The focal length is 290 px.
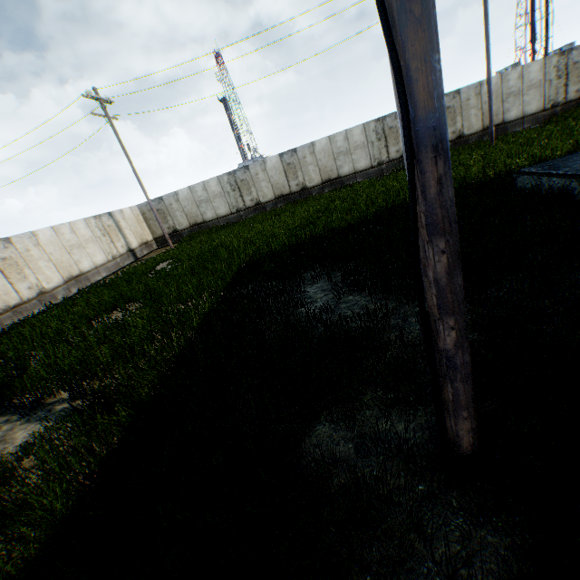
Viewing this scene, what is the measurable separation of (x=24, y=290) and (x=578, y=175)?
19915mm

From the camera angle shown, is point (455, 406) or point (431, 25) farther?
point (455, 406)

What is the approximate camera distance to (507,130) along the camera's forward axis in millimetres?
19250

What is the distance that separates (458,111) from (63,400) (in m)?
24.7

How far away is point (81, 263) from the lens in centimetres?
1683

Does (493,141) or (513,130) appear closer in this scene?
(493,141)

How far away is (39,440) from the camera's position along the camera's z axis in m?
4.34

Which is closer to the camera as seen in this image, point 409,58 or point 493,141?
point 409,58

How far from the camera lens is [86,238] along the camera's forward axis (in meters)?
17.6

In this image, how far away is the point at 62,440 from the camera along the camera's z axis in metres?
4.25

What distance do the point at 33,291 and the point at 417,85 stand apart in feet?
59.1

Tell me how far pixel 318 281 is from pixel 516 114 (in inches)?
849

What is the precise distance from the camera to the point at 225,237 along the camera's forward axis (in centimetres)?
1619

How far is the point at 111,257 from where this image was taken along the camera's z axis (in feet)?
62.8

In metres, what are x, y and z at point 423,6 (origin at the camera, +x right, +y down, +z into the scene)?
(0.55, -1.17, 1.20)

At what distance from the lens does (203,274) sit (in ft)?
34.4

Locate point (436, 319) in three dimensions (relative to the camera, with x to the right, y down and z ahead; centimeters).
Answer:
(92, 18, 182)

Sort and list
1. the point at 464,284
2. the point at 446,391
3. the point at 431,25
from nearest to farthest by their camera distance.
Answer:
the point at 431,25 → the point at 446,391 → the point at 464,284

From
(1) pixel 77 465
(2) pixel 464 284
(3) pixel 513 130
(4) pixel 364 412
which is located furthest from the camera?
(3) pixel 513 130

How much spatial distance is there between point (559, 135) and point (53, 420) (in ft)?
65.7

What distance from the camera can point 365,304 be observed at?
5.30 m

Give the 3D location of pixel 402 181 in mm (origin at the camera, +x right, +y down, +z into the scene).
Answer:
(5429, -5211, 13953)

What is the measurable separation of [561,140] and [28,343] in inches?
822
